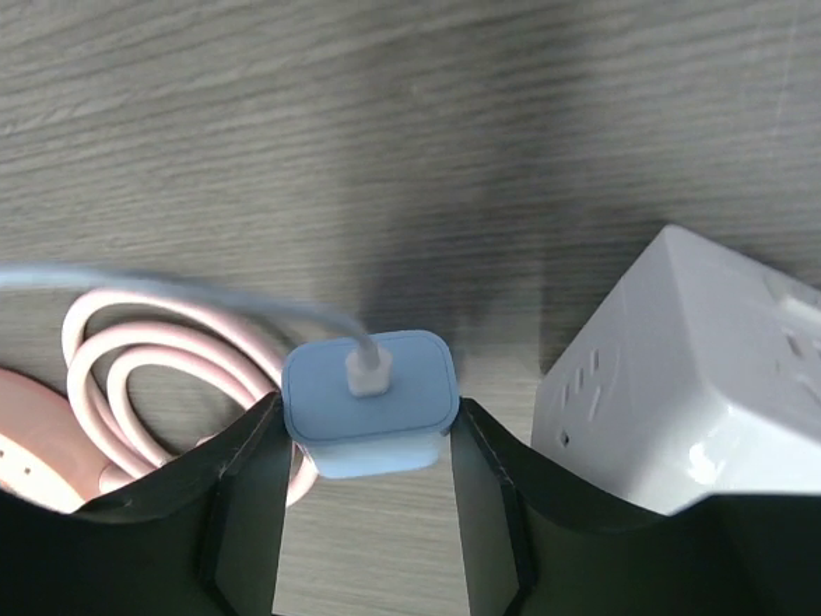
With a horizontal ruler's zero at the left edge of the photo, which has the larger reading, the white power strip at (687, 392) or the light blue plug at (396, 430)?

The white power strip.

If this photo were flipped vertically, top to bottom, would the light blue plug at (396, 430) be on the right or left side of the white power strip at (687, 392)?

Left.

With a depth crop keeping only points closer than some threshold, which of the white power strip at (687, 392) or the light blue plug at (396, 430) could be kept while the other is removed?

The white power strip.

